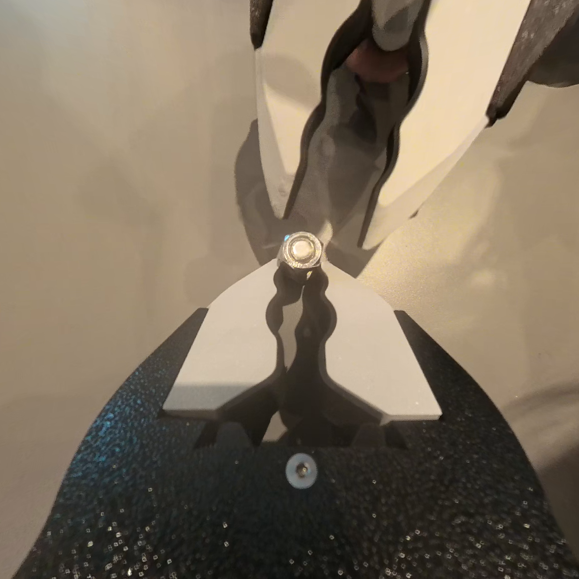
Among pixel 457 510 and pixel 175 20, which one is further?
pixel 175 20

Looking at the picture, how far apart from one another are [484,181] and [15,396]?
0.278 m

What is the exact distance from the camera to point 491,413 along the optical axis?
62 mm

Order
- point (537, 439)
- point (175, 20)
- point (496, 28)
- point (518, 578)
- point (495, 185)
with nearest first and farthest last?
point (518, 578), point (496, 28), point (537, 439), point (495, 185), point (175, 20)

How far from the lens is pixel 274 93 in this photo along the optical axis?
0.297ft

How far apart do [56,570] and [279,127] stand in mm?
116

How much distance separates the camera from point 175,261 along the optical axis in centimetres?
15.1

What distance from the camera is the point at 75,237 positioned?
155 millimetres

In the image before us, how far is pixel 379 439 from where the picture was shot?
0.058 meters

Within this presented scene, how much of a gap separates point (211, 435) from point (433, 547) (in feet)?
0.153

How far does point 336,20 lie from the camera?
0.268 ft

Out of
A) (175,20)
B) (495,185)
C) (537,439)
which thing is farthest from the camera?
(175,20)

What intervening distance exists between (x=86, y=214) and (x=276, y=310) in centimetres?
13.4

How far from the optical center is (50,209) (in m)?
0.158

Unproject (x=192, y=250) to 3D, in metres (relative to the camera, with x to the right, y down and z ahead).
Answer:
(-0.054, -0.022, 0.152)

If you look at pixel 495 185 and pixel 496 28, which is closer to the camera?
pixel 496 28

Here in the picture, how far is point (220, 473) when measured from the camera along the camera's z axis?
0.165 feet

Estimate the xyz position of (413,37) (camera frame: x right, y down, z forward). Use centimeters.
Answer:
(4.0, -8.2, 8.4)

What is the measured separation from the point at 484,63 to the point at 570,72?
162 millimetres

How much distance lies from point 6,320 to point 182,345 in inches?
5.28

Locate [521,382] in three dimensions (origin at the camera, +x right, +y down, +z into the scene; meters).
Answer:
(0.118, 0.047, 0.134)

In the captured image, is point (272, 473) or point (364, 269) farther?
point (364, 269)

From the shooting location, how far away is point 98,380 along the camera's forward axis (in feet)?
0.463
